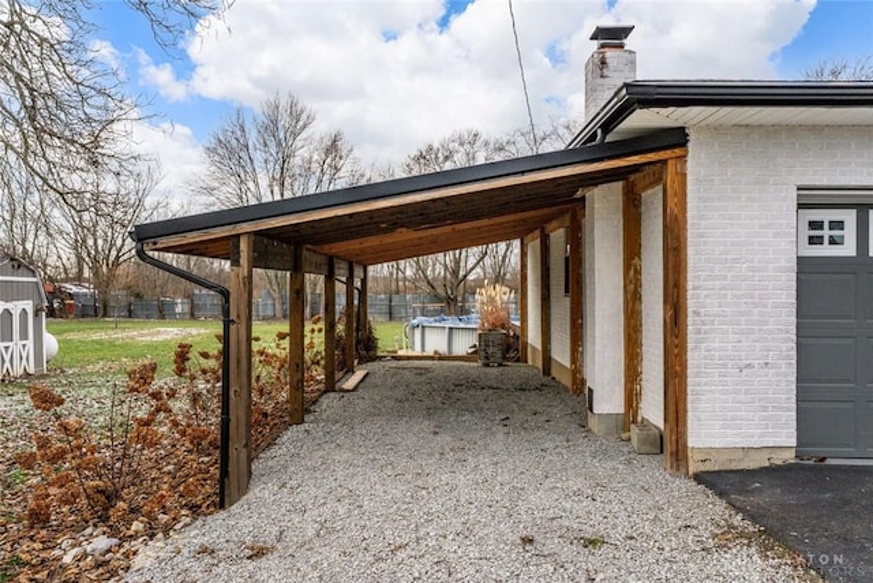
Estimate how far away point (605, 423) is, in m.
5.99
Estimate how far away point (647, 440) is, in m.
5.23
